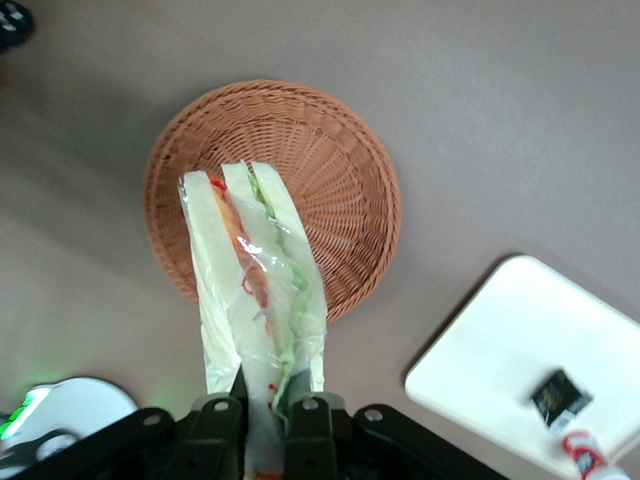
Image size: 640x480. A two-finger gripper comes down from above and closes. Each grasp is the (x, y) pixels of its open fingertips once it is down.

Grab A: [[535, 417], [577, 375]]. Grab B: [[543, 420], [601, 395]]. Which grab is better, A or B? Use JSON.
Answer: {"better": "A", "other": "slips"}

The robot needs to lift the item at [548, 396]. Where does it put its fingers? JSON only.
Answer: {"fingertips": [[530, 411], [586, 383]]}

